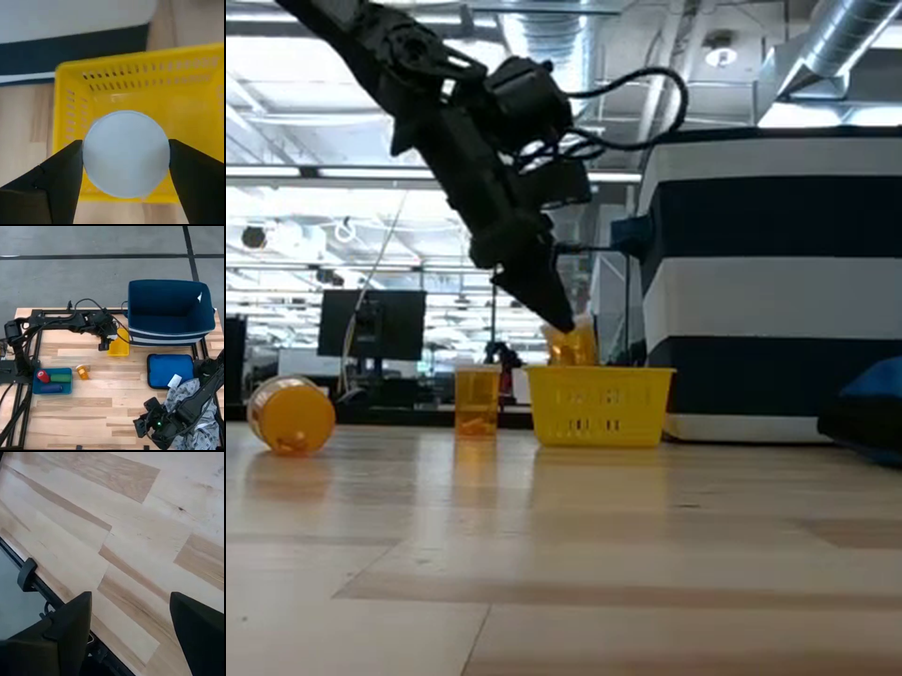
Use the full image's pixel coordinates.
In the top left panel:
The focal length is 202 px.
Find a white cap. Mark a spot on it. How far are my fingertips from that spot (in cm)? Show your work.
Where the fingertips would meet: at (128, 149), depth: about 11.0 cm
White cap: at (125, 154), depth: about 10.3 cm
Ahead = object depth - fingertip depth = 10.3 - 11.0 = -0.7 cm
Right of the fingertips: about -0.2 cm
Down from the fingertips: about 0.2 cm
Straight-line distance = sqrt(ahead^2 + right^2 + down^2) = sqrt((-0.7)^2 + (-0.2)^2 + 0.2^2) = 0.8 cm
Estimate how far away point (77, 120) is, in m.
0.201
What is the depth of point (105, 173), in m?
0.103
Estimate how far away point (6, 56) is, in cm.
18.8
